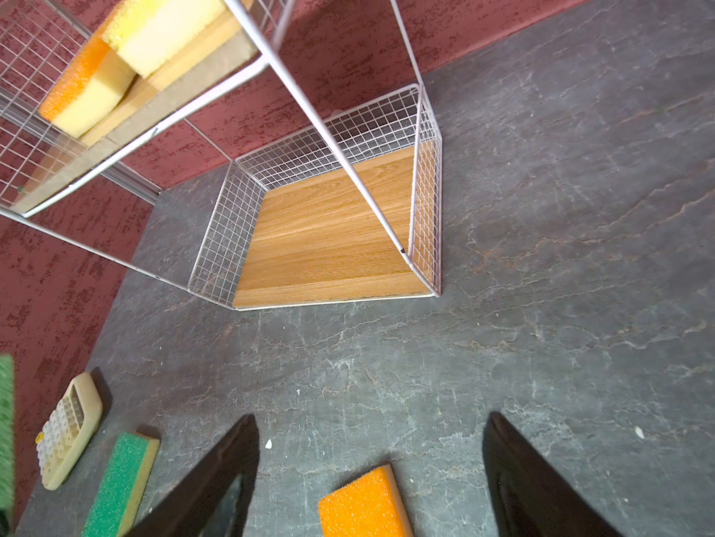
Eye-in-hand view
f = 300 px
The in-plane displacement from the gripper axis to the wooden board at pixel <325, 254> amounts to 0.048 m left and 0.078 m down.
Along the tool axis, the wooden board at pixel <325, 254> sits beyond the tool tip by 0.285 m.
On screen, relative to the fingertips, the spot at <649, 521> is lower.
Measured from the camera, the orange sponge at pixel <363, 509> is 0.241 m away.
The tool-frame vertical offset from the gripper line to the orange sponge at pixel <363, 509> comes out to 0.187 m down.
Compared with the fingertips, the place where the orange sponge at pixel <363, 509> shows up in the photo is lower.
